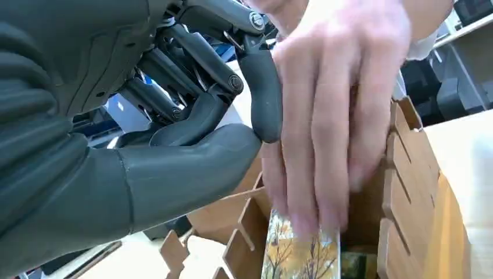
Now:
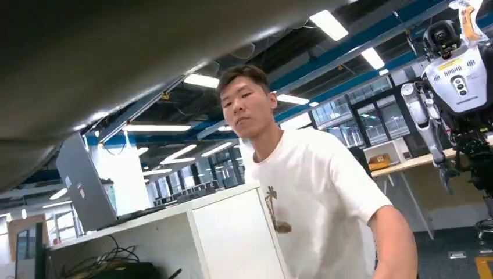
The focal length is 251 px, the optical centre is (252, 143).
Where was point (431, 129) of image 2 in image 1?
out of view
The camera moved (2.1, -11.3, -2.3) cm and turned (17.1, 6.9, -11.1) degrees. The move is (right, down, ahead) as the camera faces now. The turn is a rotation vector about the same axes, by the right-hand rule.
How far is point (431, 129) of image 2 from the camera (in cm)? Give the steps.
Same point in image 1: out of view, so can't triangulate
Depth ≈ 163.7 cm
